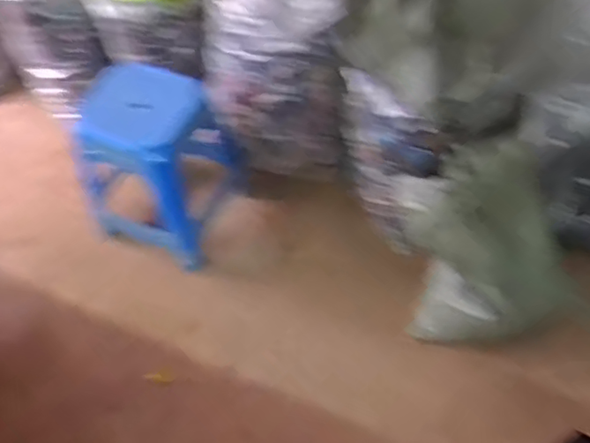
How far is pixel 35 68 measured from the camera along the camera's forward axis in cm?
183.2

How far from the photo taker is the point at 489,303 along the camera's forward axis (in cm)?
141.5

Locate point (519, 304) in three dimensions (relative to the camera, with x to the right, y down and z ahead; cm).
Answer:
(54.3, 20.0, 143.6)

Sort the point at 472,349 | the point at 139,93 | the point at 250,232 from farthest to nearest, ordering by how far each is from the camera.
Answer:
the point at 250,232 → the point at 472,349 → the point at 139,93

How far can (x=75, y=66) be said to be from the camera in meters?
1.807

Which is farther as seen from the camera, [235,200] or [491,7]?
[235,200]

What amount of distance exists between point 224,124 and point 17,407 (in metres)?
0.862

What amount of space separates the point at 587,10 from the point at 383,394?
3.095 ft

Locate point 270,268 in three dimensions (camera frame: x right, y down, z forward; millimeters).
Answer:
(-67, 128, 1604)

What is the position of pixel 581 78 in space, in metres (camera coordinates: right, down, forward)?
(0.714, -0.357, 1.477)

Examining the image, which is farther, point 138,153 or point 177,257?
point 177,257

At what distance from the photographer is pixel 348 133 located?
1.620 m

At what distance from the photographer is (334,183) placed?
5.604 ft

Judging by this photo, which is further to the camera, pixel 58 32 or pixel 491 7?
pixel 58 32

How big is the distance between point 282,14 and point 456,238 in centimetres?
67.6

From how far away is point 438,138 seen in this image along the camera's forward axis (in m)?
1.445

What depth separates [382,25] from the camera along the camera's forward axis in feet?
3.968

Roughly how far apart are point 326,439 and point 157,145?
0.785 metres

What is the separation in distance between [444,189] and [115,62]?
1.072m

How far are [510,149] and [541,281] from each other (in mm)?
340

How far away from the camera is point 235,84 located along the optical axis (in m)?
1.541

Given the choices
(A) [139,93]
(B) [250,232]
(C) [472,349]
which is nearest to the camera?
(A) [139,93]

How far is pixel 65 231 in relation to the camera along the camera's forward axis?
67.55 inches
